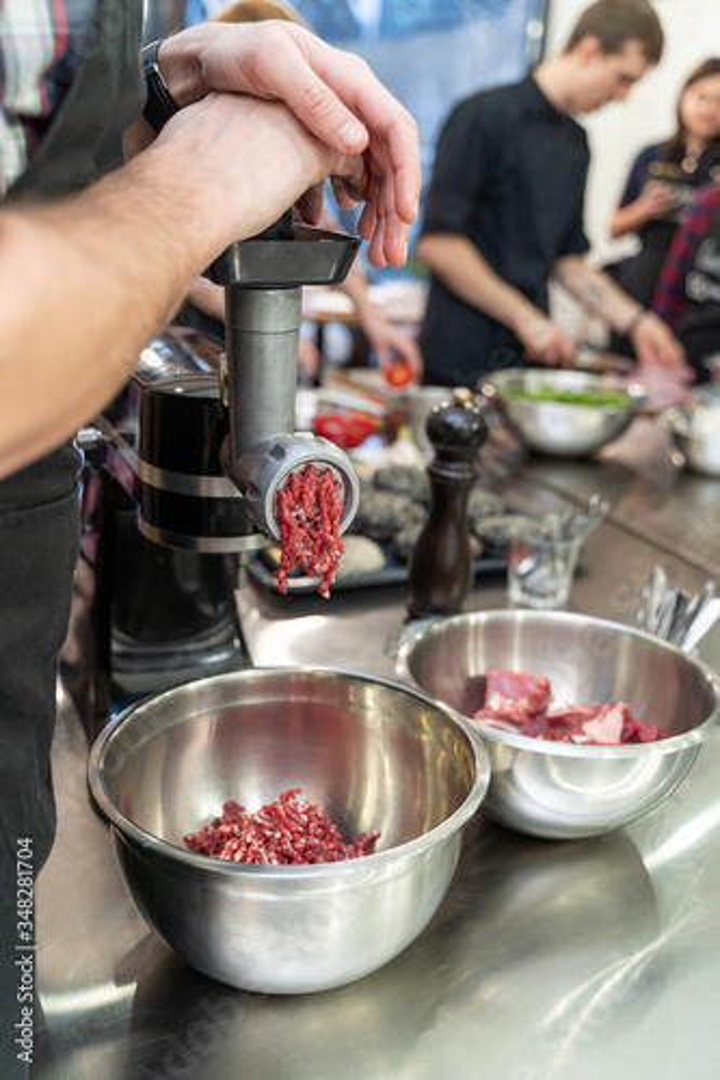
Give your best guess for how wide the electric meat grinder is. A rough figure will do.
The electric meat grinder is roughly 18 centimetres across.
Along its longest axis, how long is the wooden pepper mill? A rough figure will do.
The longest measurement of the wooden pepper mill is around 20 centimetres.
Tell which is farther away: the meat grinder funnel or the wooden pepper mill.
From the camera's viewpoint, the farther of the meat grinder funnel and the wooden pepper mill is the wooden pepper mill.
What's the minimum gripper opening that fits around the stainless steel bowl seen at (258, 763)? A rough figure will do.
Edge to edge, the stainless steel bowl seen at (258, 763) spans 24 centimetres.
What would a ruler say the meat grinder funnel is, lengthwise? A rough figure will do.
Lengthwise, the meat grinder funnel comes in at around 19 centimetres.
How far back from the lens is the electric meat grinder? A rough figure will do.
The electric meat grinder appears at a camera distance of 98 centimetres.
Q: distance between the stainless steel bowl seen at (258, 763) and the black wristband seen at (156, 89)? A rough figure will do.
A string stretched from the stainless steel bowl seen at (258, 763) to the black wristband seen at (156, 89) would measure 46 centimetres.
